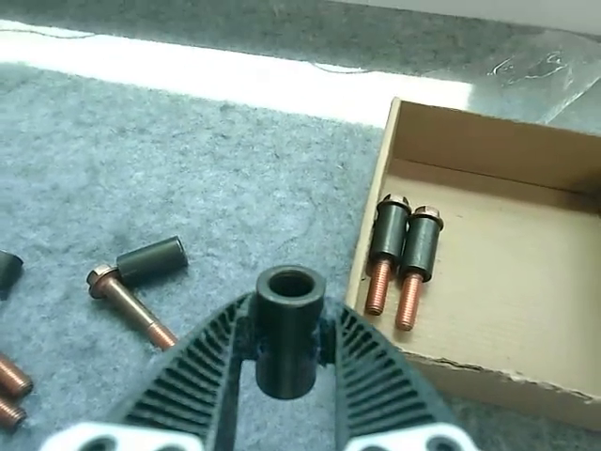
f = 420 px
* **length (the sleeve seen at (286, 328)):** 3.9 cm
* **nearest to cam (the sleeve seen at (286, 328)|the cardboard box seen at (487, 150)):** the sleeve
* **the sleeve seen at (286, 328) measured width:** 1.7 cm
